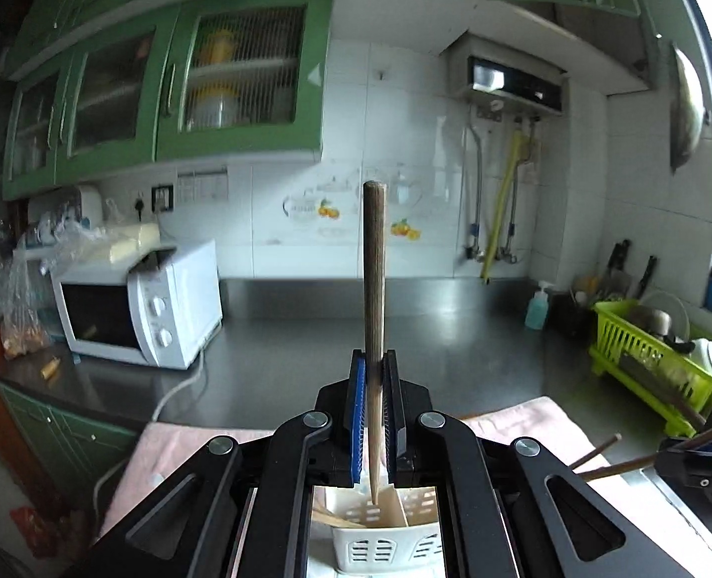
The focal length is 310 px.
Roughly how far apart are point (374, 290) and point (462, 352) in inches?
29.14

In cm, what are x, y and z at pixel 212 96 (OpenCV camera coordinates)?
(-35.6, -45.7, 57.7)

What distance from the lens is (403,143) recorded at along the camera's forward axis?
2.830 feet

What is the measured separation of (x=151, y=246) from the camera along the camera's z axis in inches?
29.26

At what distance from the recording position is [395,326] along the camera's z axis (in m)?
0.933

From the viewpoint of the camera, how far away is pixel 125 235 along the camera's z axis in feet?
2.098

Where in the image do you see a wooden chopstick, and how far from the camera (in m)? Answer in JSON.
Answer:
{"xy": [375, 278], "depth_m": 0.105}

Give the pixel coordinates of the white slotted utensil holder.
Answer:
[388,547]

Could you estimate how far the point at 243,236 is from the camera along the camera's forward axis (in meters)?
0.899

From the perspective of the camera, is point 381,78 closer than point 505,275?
Yes

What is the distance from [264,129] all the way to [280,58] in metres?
0.180

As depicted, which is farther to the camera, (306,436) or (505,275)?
(505,275)

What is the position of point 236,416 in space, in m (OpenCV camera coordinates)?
(-0.225, 0.237, 0.507)

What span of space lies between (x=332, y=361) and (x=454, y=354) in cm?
31.6

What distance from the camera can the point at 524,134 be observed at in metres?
0.823

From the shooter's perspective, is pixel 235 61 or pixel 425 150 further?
pixel 425 150

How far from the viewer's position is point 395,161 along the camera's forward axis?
0.880 meters

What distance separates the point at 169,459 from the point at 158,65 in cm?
76.7

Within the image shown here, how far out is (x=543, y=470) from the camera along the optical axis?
0.053 metres
